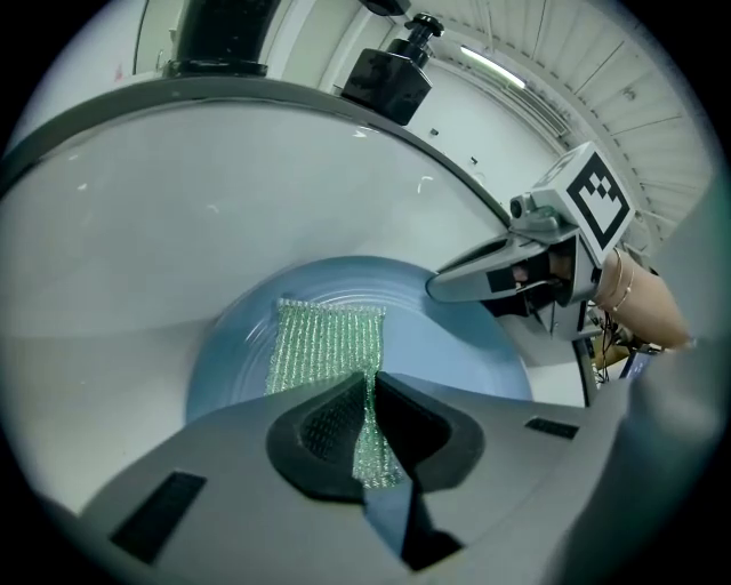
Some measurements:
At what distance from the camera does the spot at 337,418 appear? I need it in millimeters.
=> Maybe 76 mm.
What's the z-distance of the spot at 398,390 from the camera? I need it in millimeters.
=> Estimated at 83 mm.
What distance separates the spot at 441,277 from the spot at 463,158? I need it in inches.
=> About 167.6 in.
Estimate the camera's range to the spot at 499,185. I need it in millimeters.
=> I'd estimate 2674 mm.
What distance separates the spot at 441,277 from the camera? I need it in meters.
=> Roughly 0.134 m.
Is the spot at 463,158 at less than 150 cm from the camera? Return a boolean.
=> False
